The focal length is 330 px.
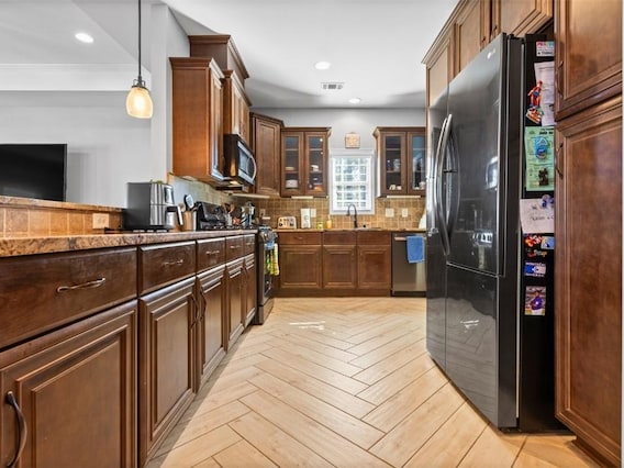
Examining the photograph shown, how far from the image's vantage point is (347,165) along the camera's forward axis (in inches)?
191

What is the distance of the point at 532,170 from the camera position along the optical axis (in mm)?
1388

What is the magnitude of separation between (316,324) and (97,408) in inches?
90.3

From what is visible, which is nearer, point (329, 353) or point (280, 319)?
point (329, 353)

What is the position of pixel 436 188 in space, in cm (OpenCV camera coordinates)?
(76, -28, 196)

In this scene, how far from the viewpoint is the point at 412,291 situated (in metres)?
4.12

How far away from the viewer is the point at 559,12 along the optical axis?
1.30 meters

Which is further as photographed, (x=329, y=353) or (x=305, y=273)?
(x=305, y=273)

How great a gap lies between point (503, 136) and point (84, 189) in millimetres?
4723

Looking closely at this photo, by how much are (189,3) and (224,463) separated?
9.58ft

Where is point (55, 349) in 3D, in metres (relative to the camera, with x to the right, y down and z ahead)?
(-0.56, 0.25, 0.72)

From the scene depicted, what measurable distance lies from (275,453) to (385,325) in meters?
1.88

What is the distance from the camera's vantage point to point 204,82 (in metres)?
2.58

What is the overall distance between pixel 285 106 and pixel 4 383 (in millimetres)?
4553

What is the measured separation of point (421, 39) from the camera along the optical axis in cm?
296

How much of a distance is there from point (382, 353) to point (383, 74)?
2.99 m

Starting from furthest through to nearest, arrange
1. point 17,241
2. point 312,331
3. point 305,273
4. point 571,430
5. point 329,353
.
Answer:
point 305,273 > point 312,331 > point 329,353 > point 571,430 > point 17,241

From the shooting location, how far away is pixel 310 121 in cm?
475

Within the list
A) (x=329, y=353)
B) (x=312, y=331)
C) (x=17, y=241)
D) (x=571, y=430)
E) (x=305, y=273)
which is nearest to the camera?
(x=17, y=241)

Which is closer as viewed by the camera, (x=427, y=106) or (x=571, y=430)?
(x=571, y=430)

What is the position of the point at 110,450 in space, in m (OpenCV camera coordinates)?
(-0.56, 0.60, 0.91)

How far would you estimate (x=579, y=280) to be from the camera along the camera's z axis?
1.22 m

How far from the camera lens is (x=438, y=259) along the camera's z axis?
2043mm
